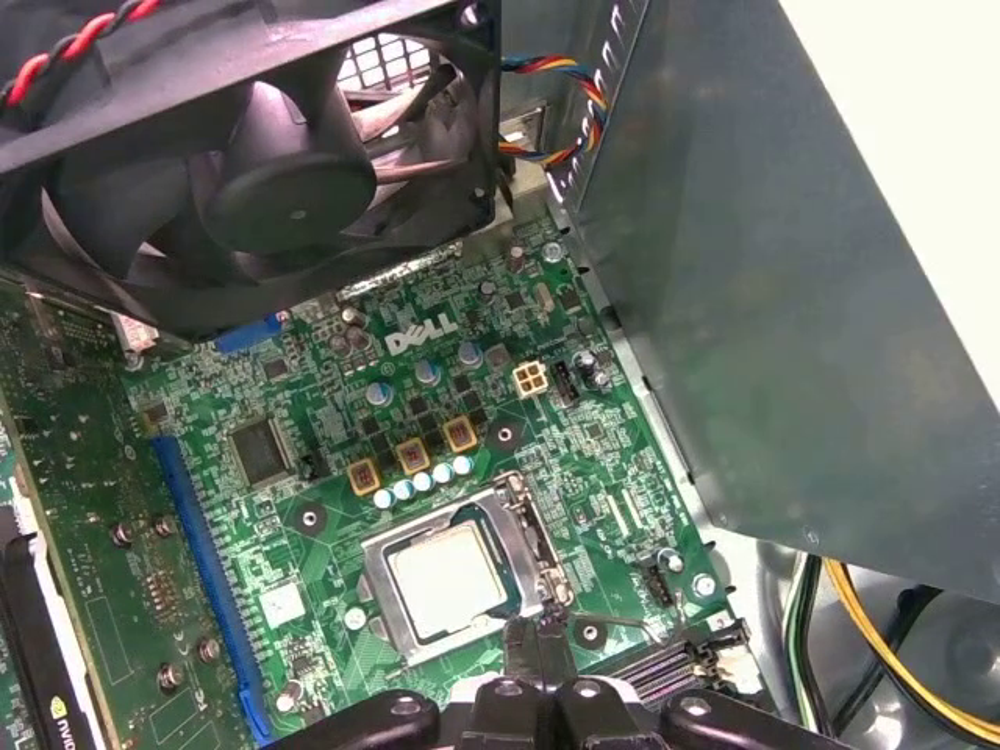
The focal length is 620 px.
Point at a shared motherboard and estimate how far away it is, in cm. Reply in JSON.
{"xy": [303, 514], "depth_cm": 21.9}
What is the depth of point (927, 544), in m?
0.112
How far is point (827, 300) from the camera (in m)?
0.112
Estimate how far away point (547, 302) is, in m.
0.230
